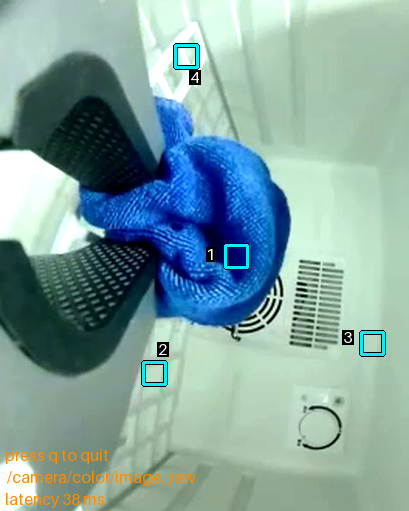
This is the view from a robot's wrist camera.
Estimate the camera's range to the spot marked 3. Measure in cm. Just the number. 17.9
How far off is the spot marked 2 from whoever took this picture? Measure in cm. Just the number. 19.6
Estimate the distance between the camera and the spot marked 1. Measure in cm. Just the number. 8.9
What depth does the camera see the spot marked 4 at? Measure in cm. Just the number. 14.8
